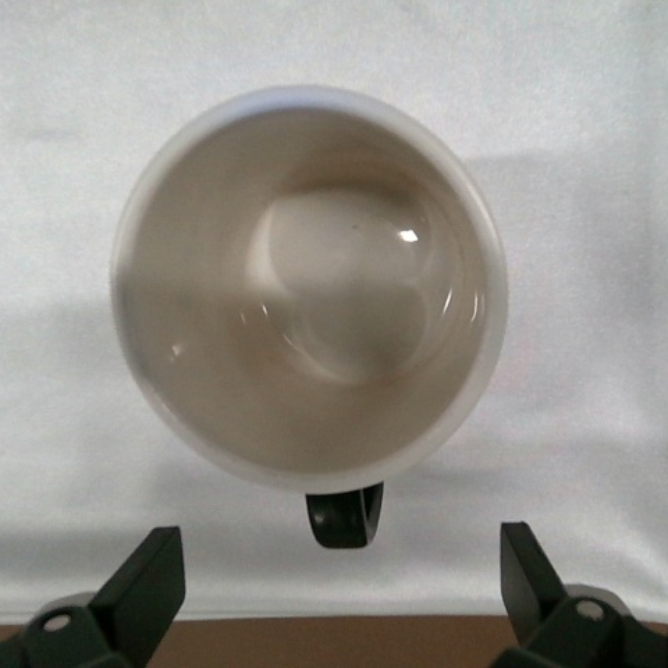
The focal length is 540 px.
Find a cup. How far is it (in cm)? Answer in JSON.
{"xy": [309, 265], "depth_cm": 20.6}
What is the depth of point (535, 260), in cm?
19.9
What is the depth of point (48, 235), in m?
0.218
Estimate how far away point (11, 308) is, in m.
0.223
